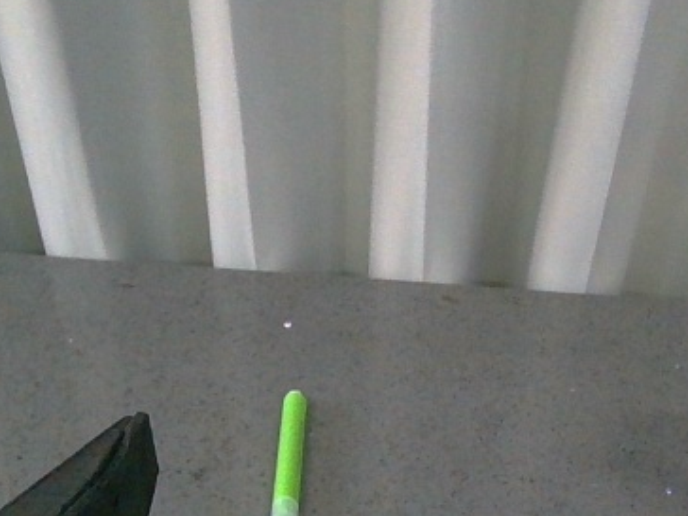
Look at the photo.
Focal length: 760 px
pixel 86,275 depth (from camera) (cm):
68.4
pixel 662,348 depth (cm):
59.9
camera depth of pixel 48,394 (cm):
53.7
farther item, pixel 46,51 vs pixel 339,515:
pixel 46,51
